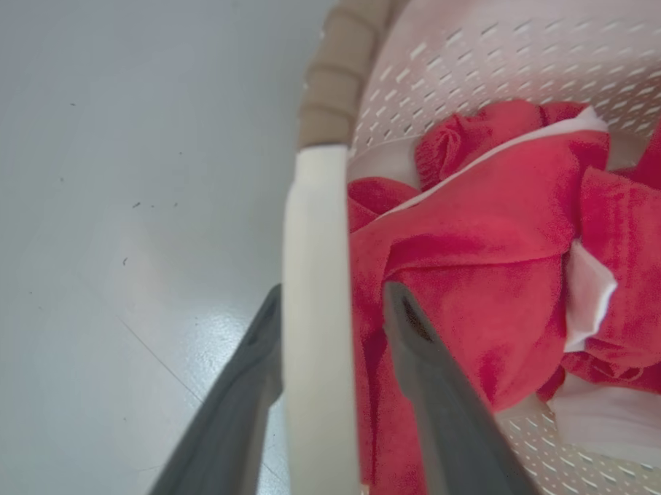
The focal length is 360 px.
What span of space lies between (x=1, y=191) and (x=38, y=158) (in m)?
0.026

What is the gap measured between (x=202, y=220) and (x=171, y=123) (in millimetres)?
56

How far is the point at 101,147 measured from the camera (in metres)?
0.192

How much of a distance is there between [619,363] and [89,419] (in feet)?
0.873

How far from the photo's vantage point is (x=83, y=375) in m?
0.190

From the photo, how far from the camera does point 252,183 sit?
20.1 centimetres

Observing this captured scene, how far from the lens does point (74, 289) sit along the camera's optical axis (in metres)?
0.190

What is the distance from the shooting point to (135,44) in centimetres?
18.9

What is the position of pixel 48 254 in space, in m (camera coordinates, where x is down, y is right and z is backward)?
(0.004, -0.152, -0.191)

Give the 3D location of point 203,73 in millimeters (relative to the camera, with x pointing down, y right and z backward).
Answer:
(-97, -71, -194)

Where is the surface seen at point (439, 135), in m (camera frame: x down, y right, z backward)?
(-0.055, 0.053, -0.170)

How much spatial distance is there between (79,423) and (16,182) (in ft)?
0.439

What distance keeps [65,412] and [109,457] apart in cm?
3.4

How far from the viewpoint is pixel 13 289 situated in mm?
189

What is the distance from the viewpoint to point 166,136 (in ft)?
0.642

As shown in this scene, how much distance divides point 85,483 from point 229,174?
0.185 meters

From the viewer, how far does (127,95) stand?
7.54 inches

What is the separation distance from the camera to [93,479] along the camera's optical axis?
0.190 m
